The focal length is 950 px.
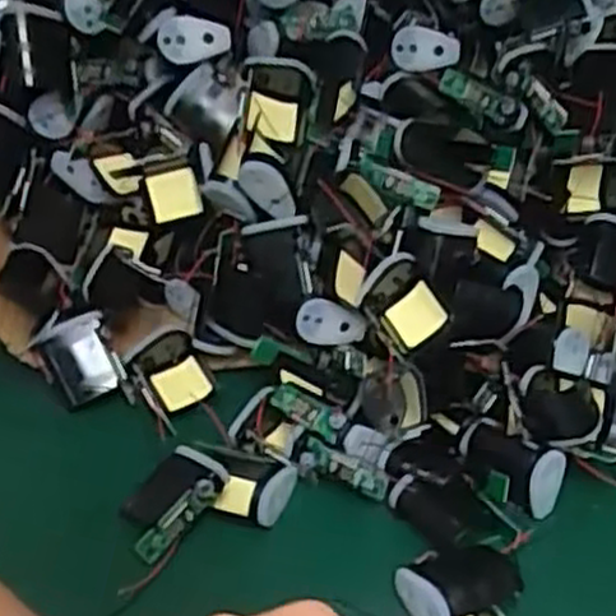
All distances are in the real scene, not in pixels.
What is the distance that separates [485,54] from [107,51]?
211mm

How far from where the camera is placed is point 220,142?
0.512 metres

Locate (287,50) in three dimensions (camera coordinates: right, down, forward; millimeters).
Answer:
(-9, -129, 501)

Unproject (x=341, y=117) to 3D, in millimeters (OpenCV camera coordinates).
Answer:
(18, -94, 490)

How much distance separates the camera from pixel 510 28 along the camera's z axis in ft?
1.832

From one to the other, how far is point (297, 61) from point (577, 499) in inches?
10.28

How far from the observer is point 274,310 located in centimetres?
47.5

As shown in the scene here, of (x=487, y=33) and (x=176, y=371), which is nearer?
(x=176, y=371)

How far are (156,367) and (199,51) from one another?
0.532ft

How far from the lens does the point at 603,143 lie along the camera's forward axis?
0.514 m

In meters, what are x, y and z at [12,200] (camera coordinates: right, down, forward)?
(-0.155, -0.055, 0.530)

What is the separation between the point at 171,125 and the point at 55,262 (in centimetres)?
9.4

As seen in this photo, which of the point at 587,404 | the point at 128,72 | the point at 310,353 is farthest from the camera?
the point at 128,72

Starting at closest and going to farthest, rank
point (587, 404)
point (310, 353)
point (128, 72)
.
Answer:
point (587, 404), point (310, 353), point (128, 72)

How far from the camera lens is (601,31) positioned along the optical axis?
53.8 centimetres

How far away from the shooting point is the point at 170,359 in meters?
0.502

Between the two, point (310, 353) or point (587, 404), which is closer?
point (587, 404)

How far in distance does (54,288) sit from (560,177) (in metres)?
0.274

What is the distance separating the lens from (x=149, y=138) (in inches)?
20.60

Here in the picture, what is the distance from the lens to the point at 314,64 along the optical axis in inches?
19.92

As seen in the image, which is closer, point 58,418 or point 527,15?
point 58,418

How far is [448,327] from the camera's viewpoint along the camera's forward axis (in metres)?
0.453

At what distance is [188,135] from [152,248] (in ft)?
0.204
